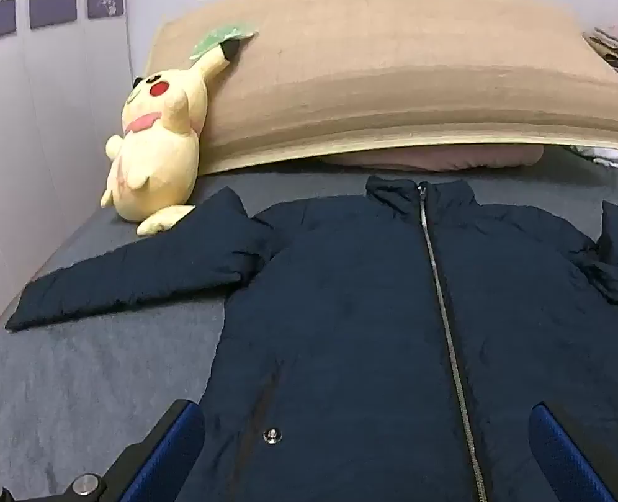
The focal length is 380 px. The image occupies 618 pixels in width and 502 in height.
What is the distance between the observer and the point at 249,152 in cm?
78.6

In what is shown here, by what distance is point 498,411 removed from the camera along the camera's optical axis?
0.255 m

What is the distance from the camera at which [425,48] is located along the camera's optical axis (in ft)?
2.145

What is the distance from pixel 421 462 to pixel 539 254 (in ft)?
1.124

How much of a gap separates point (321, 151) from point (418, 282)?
43.3 cm

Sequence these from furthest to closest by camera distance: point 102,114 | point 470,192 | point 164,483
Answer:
point 102,114, point 470,192, point 164,483

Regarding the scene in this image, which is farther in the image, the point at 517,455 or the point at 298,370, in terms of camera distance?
the point at 298,370

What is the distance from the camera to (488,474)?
0.208 metres

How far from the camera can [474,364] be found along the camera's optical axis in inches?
12.05

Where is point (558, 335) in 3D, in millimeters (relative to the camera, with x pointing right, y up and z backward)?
(253, -82, -320)

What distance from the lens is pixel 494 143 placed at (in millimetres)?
730

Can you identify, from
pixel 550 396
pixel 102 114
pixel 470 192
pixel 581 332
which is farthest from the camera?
pixel 102 114

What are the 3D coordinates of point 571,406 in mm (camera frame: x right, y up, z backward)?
(218, -127, -243)

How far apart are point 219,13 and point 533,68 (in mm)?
735

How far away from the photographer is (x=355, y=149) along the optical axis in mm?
750

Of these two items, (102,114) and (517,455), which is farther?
(102,114)

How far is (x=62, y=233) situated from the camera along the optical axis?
1.324 metres

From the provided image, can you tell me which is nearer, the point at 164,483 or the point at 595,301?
the point at 164,483

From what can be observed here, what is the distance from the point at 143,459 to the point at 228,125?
0.759m

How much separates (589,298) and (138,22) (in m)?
2.125

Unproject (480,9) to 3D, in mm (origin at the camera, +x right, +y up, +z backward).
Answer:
(368, 581, -690)

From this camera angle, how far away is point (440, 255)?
1.520 ft

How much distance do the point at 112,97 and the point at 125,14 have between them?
0.461m
